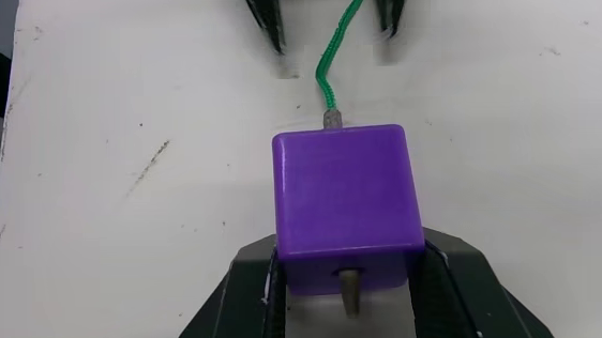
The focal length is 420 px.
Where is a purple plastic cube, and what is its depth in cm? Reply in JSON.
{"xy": [346, 205], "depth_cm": 8.2}
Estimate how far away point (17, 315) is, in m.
0.102
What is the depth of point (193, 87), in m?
0.126
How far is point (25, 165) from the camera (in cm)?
11.6
